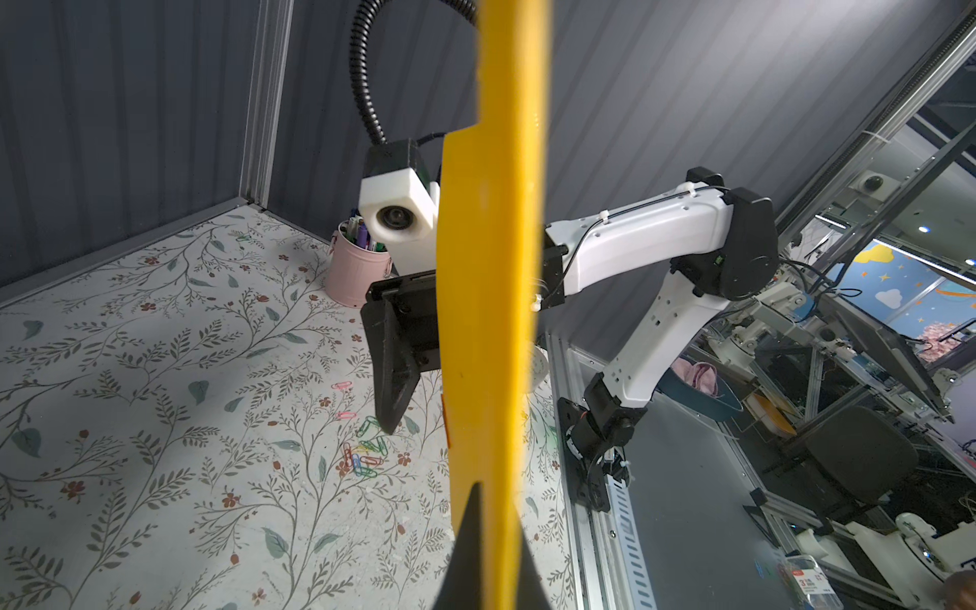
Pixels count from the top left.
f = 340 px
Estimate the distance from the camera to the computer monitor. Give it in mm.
636 millimeters
